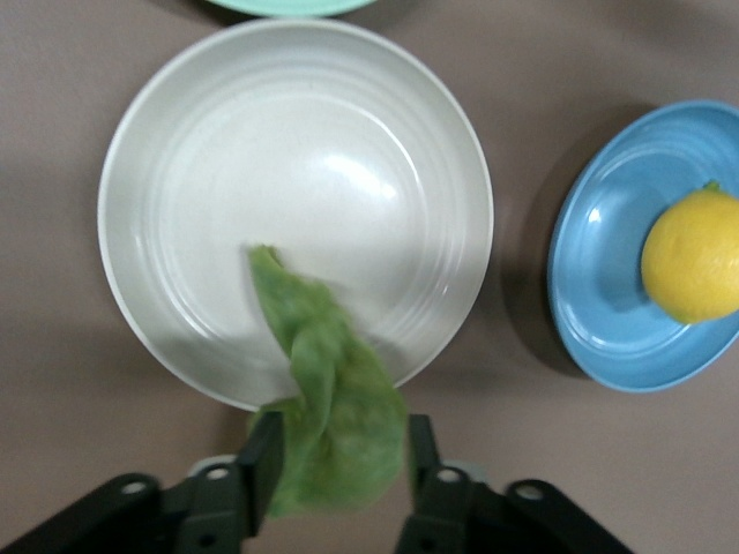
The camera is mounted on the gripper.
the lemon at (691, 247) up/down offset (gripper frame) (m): up by 0.074
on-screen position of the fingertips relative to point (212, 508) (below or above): above
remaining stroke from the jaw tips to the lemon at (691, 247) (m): 0.119
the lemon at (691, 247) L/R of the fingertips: right
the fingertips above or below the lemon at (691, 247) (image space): below
